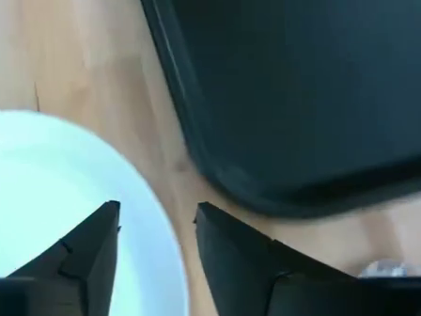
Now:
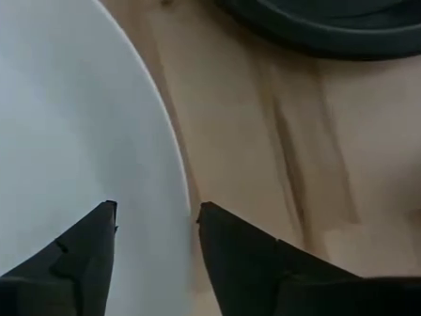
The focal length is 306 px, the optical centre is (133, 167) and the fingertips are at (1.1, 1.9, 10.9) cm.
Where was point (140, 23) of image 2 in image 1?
[165, 179]
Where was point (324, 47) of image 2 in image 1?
[272, 212]
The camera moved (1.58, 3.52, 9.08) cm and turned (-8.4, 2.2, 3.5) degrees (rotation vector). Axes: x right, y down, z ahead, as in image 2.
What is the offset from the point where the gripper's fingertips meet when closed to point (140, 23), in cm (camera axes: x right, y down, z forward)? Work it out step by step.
Same point in image 1: (165, 179)
Lens distortion: small
Without the rotation = (165, 179) rotated by (8.4, -2.2, -3.5) degrees = (153, 132)
Parallax in y = 132 - 23 = 109 px
Pixels from centre = 132 - 167 = -35 px
Depth = (focal length * move down - pixels from centre * move ahead) / parallax = (306 * 3.52 - (-35) * 9.08) / 109 = (1077.12 - (-317.8)) / 109 = 1394.92 / 109 = 12.8 cm
Right of the camera = (x - centre x) * depth / focal length = (140 - 133) * 12.8 / 306 = 0.3 cm
Down from the camera = (y - centre y) * depth / focal length = (23 - 167) * 12.8 / 306 = -6.0 cm
From the fingertips = (right, down, depth) - fingertips = (0.3, -6.0, 12.8) - (1.1, 1.9, 10.9) = (-0.8, -7.9, 1.9) cm
Between the fingers? no
